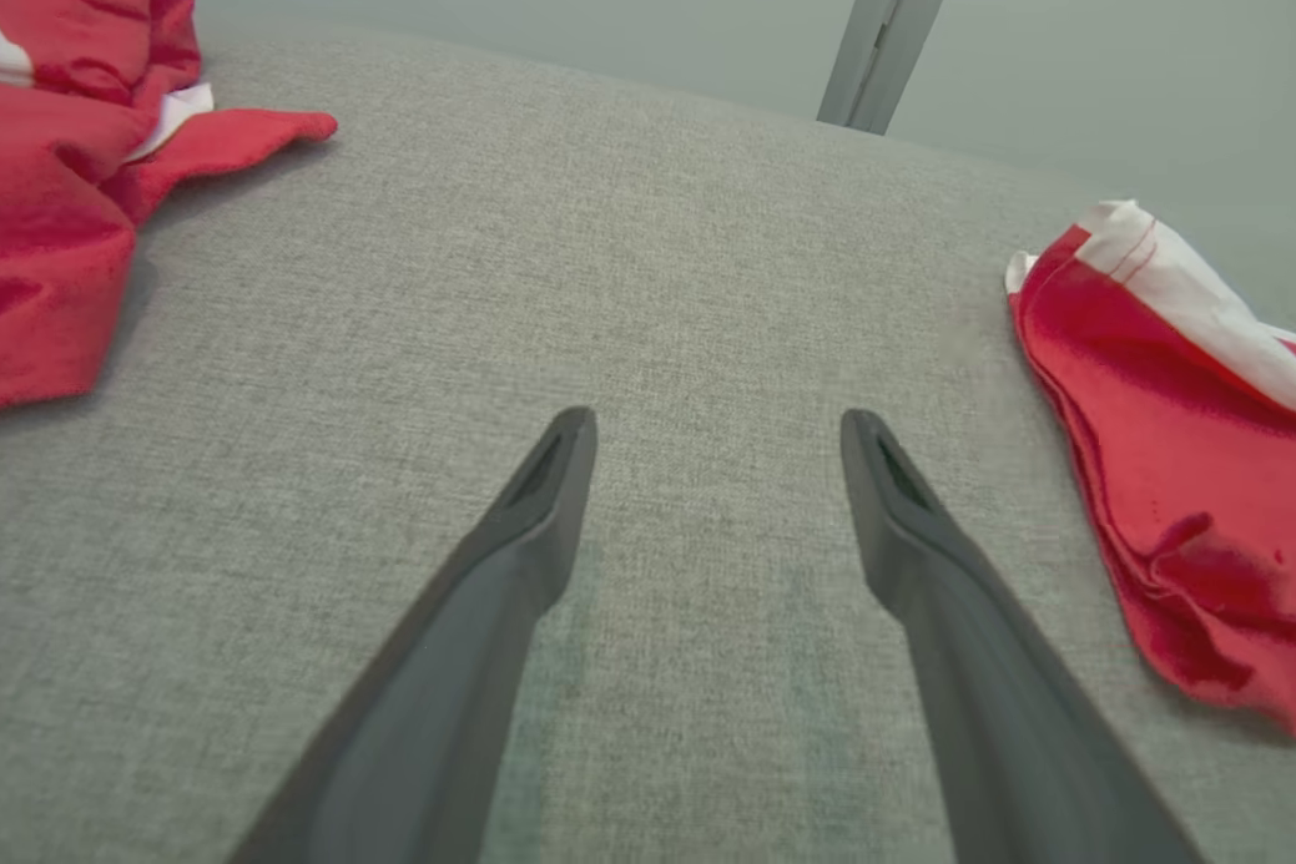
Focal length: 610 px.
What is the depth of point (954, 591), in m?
0.072
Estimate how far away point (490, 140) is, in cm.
22.7
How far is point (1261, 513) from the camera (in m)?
0.165
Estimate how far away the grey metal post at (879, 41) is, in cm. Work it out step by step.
Real span ~ 7.4 cm
Endpoints: (846, 29), (919, 55)
Span in the image = sqrt((919 - 846)**2 + (55 - 29)**2) = 77 px
Distance = focal length * real span / span in the image = 610 * 7.4 / 77 = 58.6 cm
